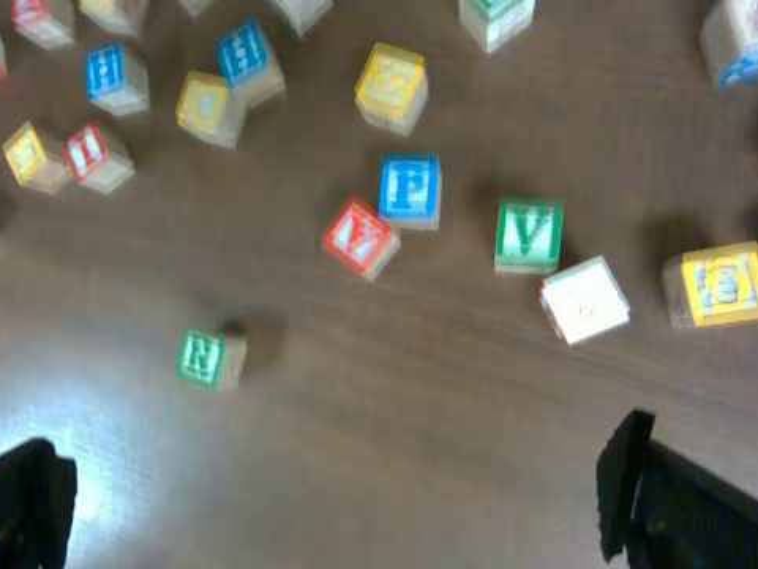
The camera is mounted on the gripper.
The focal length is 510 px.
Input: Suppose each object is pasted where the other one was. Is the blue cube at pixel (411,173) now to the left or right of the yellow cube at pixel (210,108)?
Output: Left.
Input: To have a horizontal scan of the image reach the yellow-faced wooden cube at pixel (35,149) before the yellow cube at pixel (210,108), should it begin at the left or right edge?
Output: Left.
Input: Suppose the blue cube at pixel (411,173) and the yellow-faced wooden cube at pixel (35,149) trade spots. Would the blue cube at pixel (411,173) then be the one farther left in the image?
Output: Yes.
